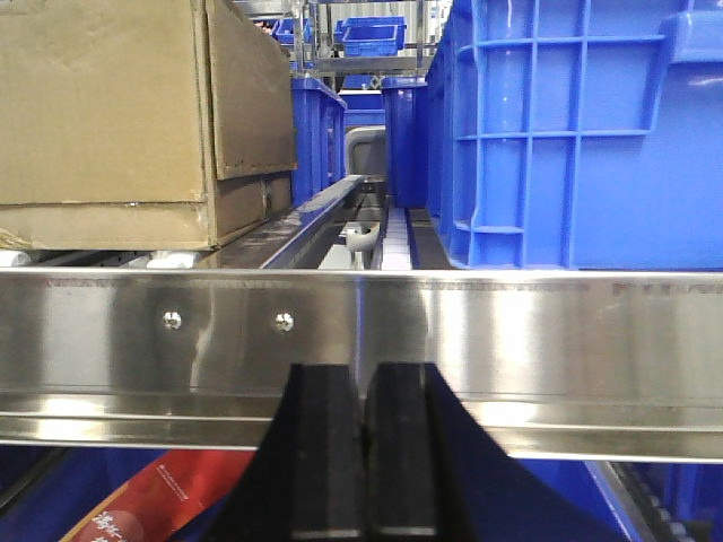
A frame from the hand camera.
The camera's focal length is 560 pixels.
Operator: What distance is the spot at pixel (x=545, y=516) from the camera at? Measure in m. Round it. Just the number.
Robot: 0.07
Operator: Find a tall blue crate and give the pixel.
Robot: (x=576, y=124)
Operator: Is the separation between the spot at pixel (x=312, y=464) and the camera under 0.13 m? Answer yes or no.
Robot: yes
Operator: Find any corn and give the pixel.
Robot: corn not visible
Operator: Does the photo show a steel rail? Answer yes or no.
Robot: yes
